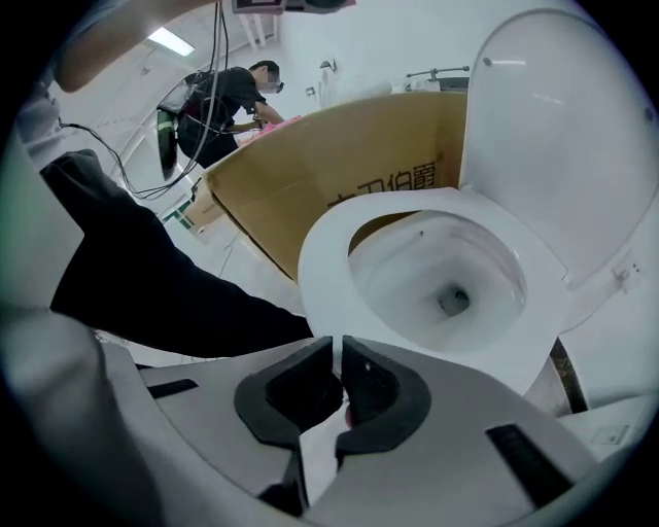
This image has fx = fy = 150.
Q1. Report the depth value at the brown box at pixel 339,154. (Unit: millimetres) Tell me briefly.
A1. The depth is 297 millimetres.

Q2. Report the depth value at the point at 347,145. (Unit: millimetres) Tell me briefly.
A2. The depth is 286 millimetres.

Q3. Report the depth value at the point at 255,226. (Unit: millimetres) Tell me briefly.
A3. The depth is 363 millimetres.

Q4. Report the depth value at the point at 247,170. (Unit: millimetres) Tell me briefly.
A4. The depth is 267 millimetres.

